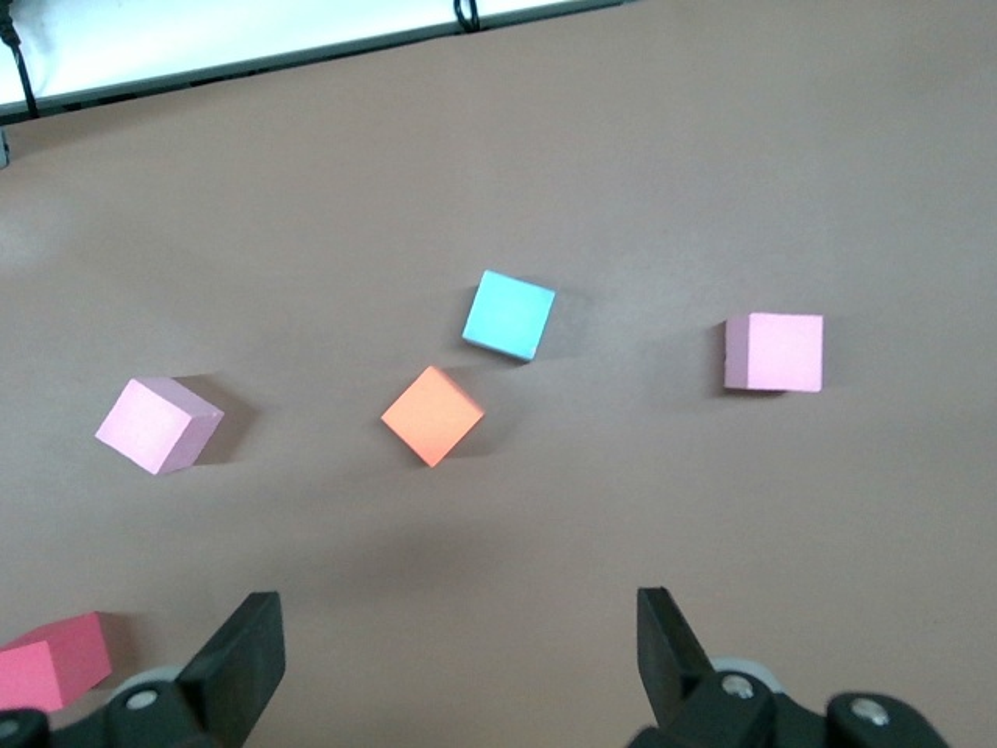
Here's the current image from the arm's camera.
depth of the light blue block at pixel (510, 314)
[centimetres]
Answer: 49.6 centimetres
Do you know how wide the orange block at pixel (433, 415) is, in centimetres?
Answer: 6.2 centimetres
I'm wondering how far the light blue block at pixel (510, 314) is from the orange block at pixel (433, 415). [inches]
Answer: 4.1 inches
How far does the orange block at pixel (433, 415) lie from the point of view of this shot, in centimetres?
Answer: 49.3 centimetres
